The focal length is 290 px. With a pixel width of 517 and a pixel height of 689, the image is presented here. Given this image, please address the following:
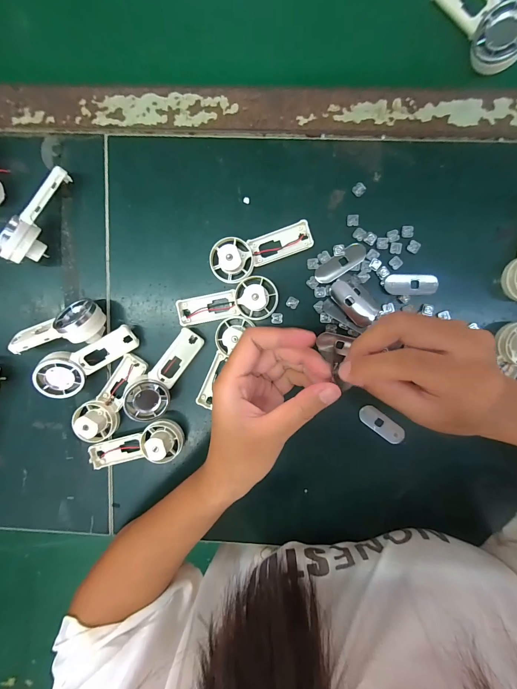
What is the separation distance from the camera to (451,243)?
0.272 meters

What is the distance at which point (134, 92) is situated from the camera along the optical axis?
0.868ft

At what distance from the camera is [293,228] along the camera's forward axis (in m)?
0.267

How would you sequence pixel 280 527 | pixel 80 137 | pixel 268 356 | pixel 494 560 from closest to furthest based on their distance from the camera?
1. pixel 268 356
2. pixel 494 560
3. pixel 80 137
4. pixel 280 527

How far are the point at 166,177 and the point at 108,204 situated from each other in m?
0.061

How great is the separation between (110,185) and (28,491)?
322mm

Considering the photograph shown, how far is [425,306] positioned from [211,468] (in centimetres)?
23.6

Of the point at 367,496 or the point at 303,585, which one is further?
the point at 367,496

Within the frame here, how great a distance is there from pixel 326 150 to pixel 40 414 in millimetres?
377

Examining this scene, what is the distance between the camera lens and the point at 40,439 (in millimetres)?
303

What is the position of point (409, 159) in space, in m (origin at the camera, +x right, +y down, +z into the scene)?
(0.134, -0.165, 0.262)

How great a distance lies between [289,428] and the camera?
0.189 metres

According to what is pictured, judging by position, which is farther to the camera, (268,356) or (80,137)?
(80,137)

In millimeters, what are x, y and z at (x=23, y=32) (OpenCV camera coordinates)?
(-251, -333, 312)

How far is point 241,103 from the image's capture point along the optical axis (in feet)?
0.863

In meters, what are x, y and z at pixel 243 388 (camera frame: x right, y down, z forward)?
(-0.010, 0.030, 0.197)

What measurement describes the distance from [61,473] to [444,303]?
1.370 ft

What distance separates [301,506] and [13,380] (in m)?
0.331

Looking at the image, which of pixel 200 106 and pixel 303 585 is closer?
pixel 303 585

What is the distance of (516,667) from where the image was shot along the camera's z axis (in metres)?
0.160

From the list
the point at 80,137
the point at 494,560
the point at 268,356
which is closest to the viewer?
the point at 268,356

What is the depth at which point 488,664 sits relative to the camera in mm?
161

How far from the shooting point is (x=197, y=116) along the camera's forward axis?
0.867 feet
